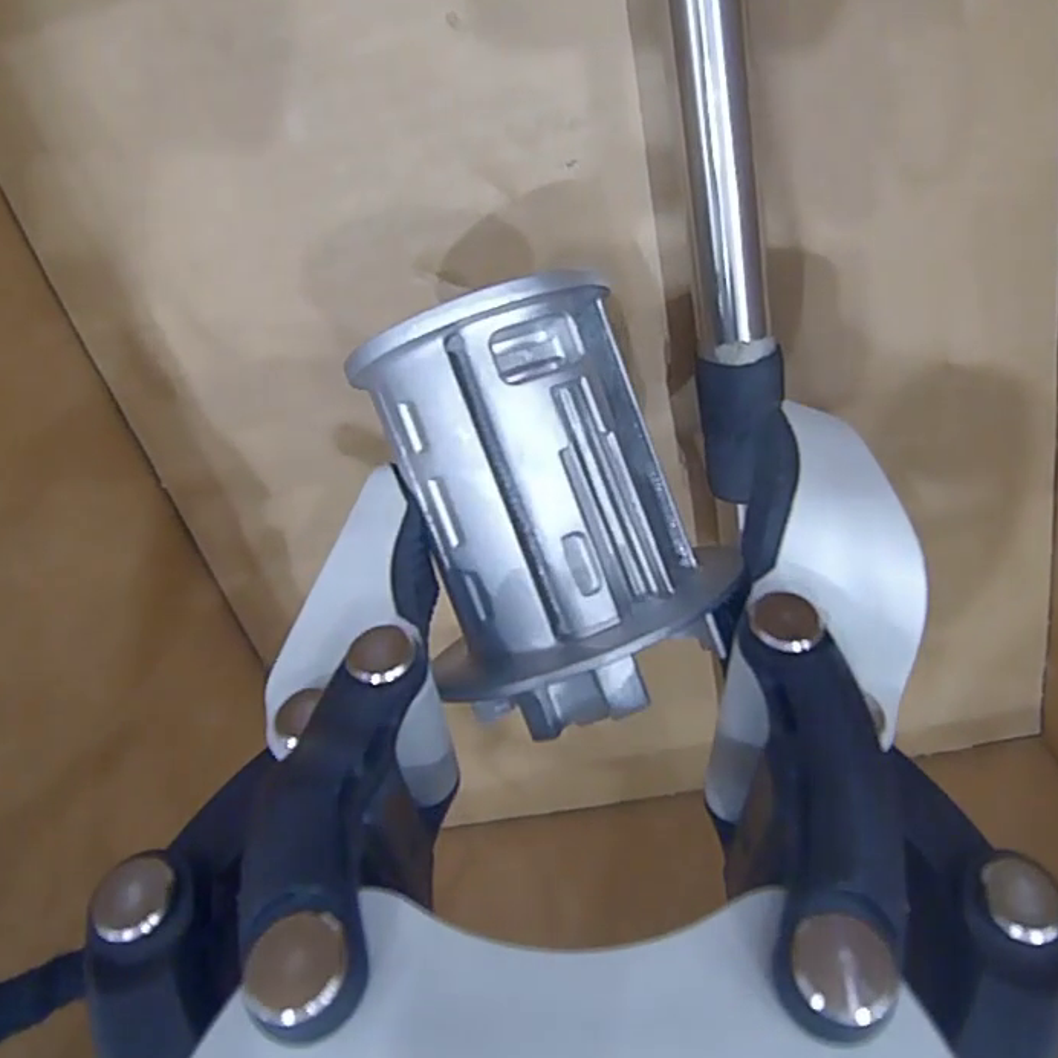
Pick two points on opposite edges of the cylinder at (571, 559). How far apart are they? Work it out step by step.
True size ≈ 6.4 cm
Edge pixels: (487, 288), (620, 714)
Size in the image = √((620 − 487)² + (714 − 288)²) = 446 px
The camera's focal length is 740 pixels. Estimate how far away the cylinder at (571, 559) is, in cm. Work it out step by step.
Depth = focal length × true size / size in the image = 740 × 6.4 / 446 = 10.6 cm
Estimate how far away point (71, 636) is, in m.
0.148
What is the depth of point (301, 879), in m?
0.066
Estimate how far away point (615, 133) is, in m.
0.145
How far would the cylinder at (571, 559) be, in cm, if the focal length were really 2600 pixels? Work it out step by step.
Depth = focal length × true size / size in the image = 2600 × 6.4 / 446 = 37.3 cm
